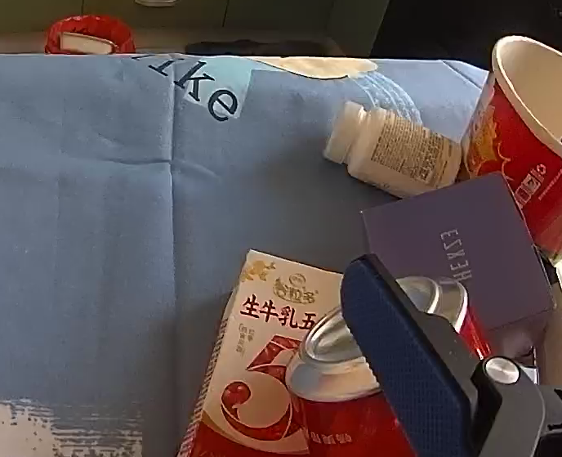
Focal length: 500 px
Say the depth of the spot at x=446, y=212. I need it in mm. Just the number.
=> 233
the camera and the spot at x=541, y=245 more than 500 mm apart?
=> No
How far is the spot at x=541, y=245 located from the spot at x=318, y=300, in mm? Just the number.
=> 160
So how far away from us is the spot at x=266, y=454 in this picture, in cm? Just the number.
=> 17.2
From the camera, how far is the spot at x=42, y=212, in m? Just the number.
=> 0.237
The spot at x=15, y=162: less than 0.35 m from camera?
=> Yes
